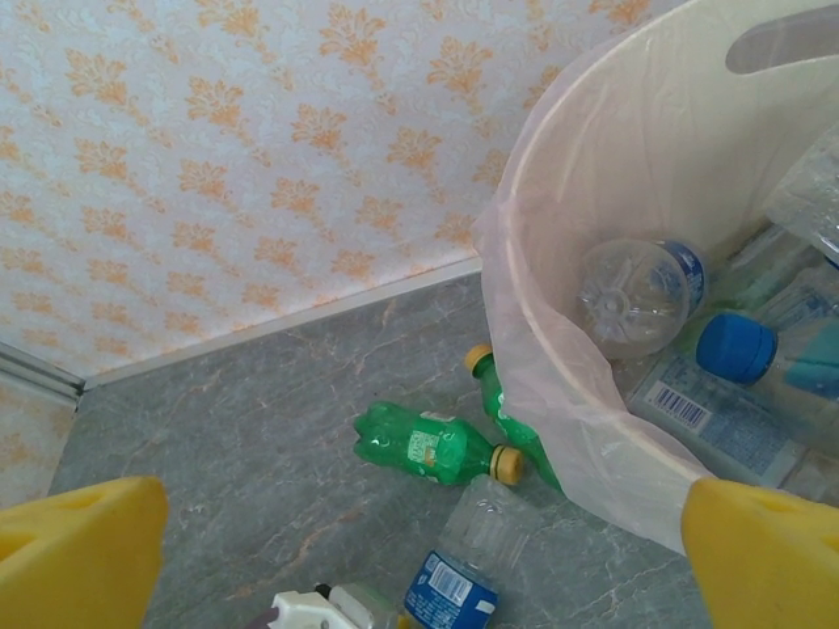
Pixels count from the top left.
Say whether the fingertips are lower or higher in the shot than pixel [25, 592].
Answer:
higher
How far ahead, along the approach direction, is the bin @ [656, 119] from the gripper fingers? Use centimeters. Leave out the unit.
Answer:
24.2
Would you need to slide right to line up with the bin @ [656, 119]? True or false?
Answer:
true
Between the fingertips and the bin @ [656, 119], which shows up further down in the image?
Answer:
the fingertips
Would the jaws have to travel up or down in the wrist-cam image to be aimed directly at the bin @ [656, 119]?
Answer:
up
